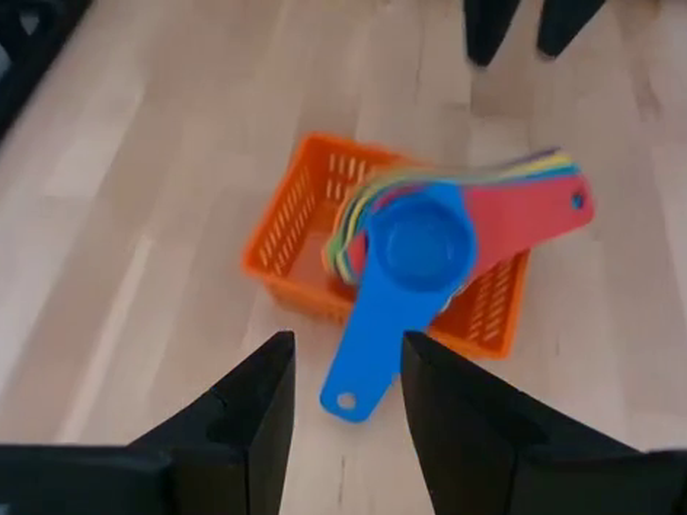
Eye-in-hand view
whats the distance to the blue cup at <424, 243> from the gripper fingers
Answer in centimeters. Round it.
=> I estimate 15 centimeters.
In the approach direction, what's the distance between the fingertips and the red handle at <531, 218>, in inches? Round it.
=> 6 inches or so.
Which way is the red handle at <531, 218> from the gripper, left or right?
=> The red handle at <531, 218>? right.
